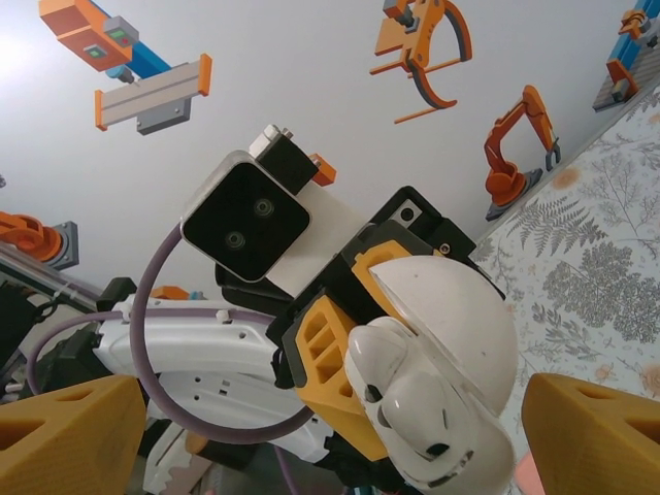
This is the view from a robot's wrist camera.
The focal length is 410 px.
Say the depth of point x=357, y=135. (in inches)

Around 25.0 inches.

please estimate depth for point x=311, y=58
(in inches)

Around 22.6 inches.

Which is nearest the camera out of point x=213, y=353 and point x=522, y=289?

Point x=213, y=353.

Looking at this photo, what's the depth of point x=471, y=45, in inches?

Around 23.5 inches.

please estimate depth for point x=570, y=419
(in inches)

Around 3.0 inches.

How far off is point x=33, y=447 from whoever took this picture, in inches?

Around 2.5 inches.

